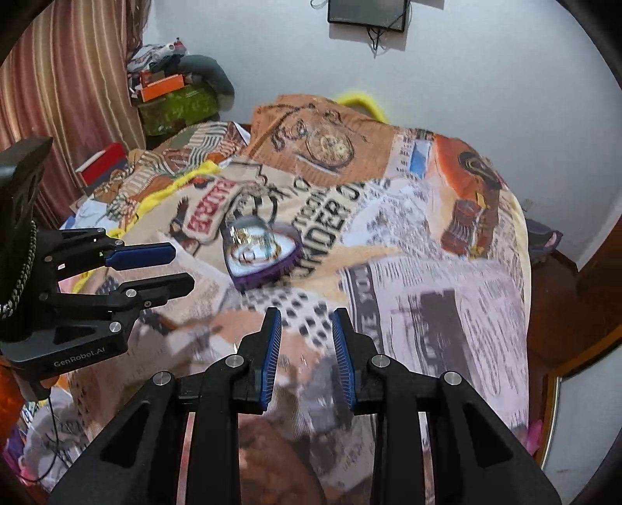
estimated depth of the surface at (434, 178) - 0.525 m
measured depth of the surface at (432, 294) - 0.247 m
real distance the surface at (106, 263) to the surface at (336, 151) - 0.556 m
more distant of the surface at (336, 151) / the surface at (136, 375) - the surface at (336, 151)
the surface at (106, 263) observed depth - 0.132 m
